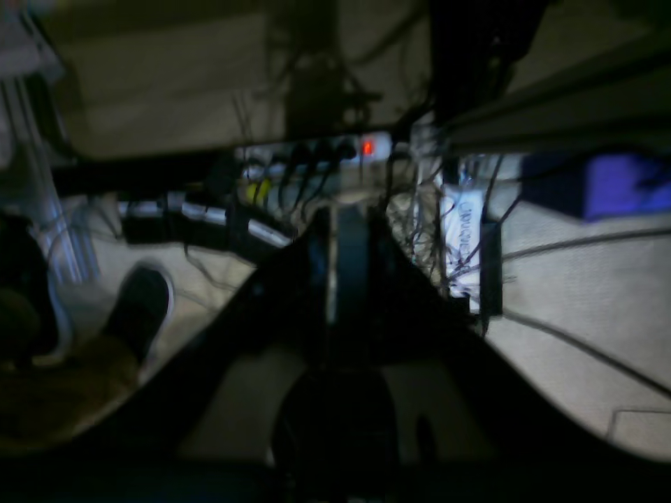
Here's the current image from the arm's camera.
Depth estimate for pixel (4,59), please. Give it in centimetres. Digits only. 74.7
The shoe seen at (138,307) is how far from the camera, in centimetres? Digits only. 74.1
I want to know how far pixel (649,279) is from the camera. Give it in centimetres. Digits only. 68.8
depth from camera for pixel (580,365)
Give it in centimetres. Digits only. 73.6
